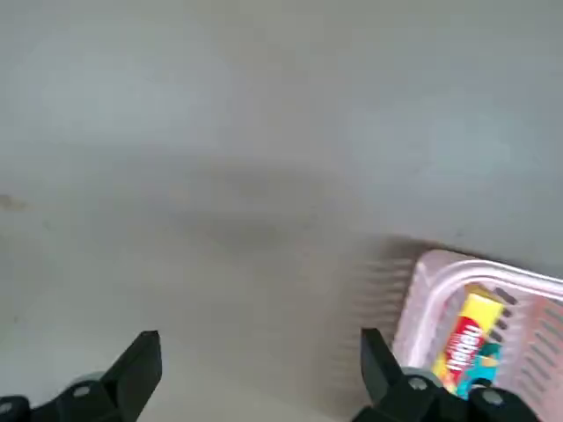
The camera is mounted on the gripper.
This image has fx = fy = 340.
Q1. Depth to the surface at (257, 170), please. Measure in millimeters. No need to be exact.
A1. 473 mm

Q2. Distance of the teal packet near (480, 368) from the lens? Measure in millimeters. No need to be exact.
A2. 425 mm

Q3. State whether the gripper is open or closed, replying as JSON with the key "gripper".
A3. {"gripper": "open"}

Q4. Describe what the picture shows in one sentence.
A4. Two black gripper fingers are seen over a plain grayish surface, with a pink plastic basket holding colorful packaging at the lower right.

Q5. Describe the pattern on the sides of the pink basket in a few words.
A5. Rows of slotted openings

Q6. What is the distance between the camera and the surface at (286, 341)? Measure in millimeters. No need to be exact.
A6. 505 mm

